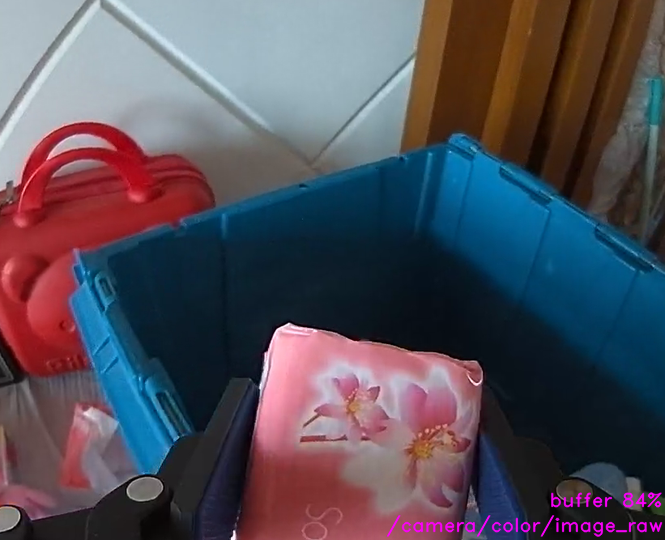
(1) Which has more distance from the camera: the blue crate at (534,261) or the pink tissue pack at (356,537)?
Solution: blue crate
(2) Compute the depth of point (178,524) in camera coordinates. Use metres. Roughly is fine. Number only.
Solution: 0.07
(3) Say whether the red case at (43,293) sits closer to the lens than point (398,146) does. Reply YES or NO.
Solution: YES.
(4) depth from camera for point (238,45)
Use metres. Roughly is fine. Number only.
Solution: 0.61
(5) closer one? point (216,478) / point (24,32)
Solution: point (216,478)
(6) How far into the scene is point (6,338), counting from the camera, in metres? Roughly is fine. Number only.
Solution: 0.52
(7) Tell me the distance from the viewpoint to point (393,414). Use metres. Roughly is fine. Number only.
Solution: 0.09
